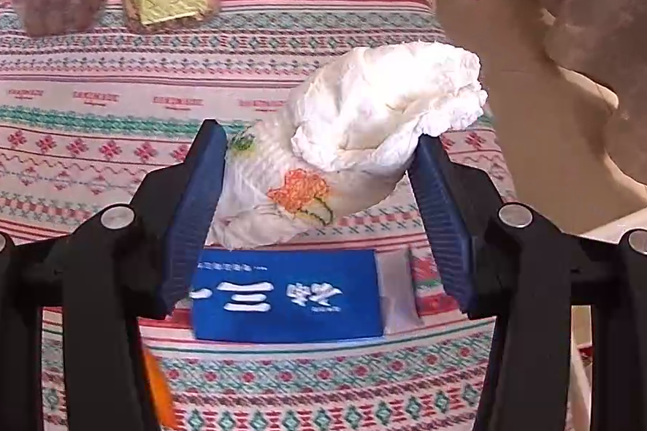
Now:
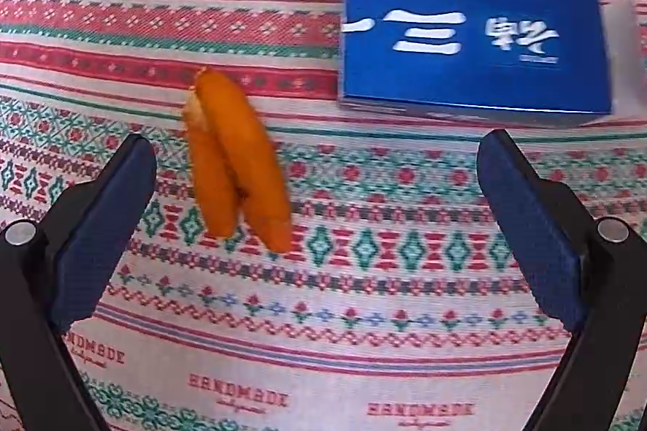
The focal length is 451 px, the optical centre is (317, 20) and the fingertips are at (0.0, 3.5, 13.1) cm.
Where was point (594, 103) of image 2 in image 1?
[370, 331]
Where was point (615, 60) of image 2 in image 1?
[387, 298]
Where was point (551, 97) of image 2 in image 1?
[335, 332]
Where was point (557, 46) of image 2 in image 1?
[340, 298]
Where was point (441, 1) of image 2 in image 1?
[256, 274]
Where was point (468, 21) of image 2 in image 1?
[275, 288]
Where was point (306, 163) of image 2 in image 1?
[179, 370]
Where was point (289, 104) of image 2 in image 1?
[162, 332]
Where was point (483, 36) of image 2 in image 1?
[286, 297]
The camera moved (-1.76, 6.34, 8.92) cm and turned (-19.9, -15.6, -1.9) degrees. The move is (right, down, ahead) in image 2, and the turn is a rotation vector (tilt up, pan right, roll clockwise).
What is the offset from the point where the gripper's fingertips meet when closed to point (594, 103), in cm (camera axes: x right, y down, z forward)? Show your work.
Same point in image 1: (370, 331)
Lens distortion: too large to triangulate
Depth ≈ 13.7 cm
Right of the camera ≈ 9.9 cm
Down from the camera ≈ 3.0 cm
Offset = (right, down, depth) - fingertips = (9.9, 3.0, 13.7) - (0.0, 3.5, 13.1) = (9.9, -0.5, 0.6) cm
Is that point where the fingertips would close? no
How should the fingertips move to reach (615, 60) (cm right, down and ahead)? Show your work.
Same point in image 1: (387, 298)
Lens distortion: too large to triangulate
Depth ≈ 14.5 cm
Right of the camera ≈ 11.5 cm
Down from the camera ≈ 1.5 cm
Offset = (right, down, depth) - fingertips = (11.5, 1.5, 14.5) - (0.0, 3.5, 13.1) = (11.5, -2.0, 1.4) cm
Is that point where the fingertips would close? no
